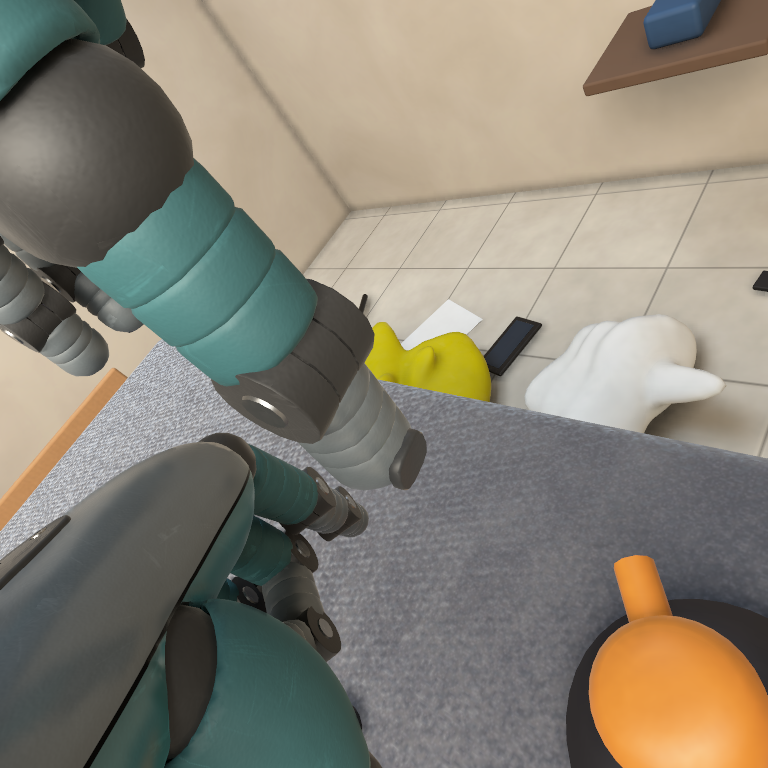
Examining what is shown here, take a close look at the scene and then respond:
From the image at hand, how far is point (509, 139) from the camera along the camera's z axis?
172.6 cm

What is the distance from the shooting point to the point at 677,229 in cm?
140.5

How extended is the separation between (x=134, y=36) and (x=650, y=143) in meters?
1.661

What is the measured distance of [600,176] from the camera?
1663 mm

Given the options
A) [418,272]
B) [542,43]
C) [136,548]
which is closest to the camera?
[136,548]

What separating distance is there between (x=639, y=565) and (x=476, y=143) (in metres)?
1.802

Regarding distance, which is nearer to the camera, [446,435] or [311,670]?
[311,670]

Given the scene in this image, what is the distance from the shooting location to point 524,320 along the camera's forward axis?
1.481m

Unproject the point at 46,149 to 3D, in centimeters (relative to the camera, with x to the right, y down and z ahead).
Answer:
(-3.0, -2.1, 5.0)

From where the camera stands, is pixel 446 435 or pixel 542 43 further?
pixel 542 43

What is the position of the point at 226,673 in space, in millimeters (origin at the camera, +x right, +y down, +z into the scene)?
(-24, 44, 86)

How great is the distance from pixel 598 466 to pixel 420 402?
0.542ft

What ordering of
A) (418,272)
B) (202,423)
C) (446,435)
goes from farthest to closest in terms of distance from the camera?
(418,272), (202,423), (446,435)

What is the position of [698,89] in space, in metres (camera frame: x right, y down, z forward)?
(0.735, -0.688, 1.322)

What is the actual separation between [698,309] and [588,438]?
1.038 metres

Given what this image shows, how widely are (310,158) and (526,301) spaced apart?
1248 millimetres

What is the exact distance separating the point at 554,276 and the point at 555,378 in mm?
431

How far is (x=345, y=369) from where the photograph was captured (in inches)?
2.98

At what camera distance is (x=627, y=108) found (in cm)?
145.0

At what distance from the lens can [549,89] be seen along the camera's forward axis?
1.520 m

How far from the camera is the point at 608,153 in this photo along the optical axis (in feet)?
5.204

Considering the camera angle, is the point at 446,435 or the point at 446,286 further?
the point at 446,286

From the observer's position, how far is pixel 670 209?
4.790 ft
